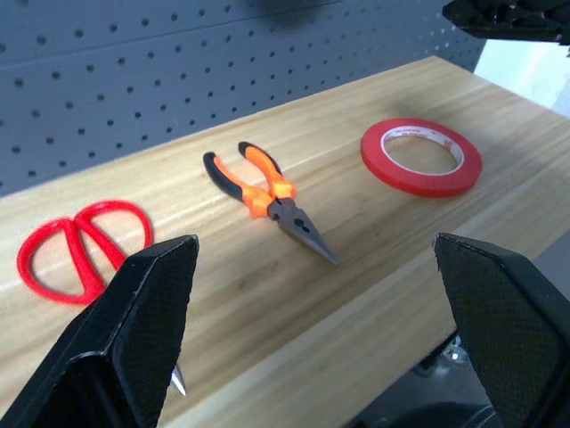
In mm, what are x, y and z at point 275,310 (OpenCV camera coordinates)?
(-5, 61, 234)

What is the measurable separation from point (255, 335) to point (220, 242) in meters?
0.078

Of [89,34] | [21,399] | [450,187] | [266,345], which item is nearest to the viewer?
[21,399]

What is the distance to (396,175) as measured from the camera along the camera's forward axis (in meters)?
0.319

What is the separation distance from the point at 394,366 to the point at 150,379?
18.1 cm

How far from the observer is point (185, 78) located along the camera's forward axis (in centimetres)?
31.8

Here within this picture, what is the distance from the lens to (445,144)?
36.5cm

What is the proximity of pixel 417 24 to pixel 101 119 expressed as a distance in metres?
0.403

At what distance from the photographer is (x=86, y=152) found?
0.309 m

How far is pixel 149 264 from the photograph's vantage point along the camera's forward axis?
0.076 m

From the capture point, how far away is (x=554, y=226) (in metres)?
0.297

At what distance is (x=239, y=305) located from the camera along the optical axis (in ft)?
0.774

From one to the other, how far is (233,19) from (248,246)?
0.203m

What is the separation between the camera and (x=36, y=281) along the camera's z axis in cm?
23.7

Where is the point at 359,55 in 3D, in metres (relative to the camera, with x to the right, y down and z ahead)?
(0.094, -0.201, 0.426)

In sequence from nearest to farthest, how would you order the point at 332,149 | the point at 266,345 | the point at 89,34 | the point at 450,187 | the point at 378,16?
the point at 266,345 → the point at 89,34 → the point at 450,187 → the point at 332,149 → the point at 378,16

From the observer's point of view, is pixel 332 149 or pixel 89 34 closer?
pixel 89 34

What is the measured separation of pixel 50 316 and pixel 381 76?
1.480ft

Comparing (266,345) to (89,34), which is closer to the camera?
(266,345)

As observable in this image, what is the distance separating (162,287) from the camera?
0.078 meters

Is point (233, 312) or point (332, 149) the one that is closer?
point (233, 312)

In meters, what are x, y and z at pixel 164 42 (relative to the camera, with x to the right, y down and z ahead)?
(-0.098, -0.146, 0.287)

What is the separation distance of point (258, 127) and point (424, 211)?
186mm
